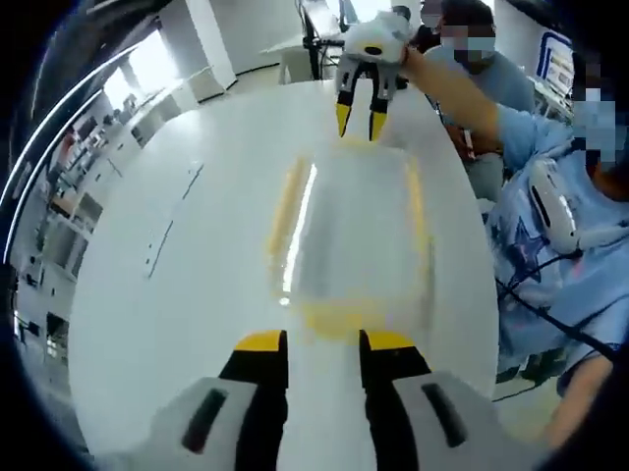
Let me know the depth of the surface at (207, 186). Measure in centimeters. 37.9 centimeters
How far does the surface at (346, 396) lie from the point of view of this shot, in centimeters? 17.4 centimeters
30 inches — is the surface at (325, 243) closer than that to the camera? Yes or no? yes
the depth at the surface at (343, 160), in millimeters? 348 millimeters
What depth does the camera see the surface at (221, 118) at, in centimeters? 56.5 centimeters
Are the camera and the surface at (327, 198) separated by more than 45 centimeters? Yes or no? no
